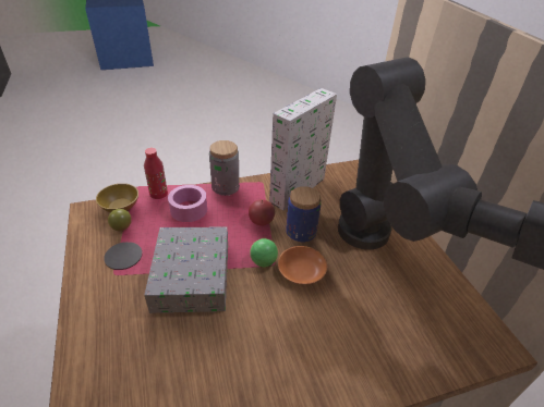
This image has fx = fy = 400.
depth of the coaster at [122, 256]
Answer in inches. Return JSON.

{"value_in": 38.1}

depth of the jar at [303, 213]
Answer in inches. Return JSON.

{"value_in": 37.9}

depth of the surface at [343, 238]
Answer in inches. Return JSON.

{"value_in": 40.7}

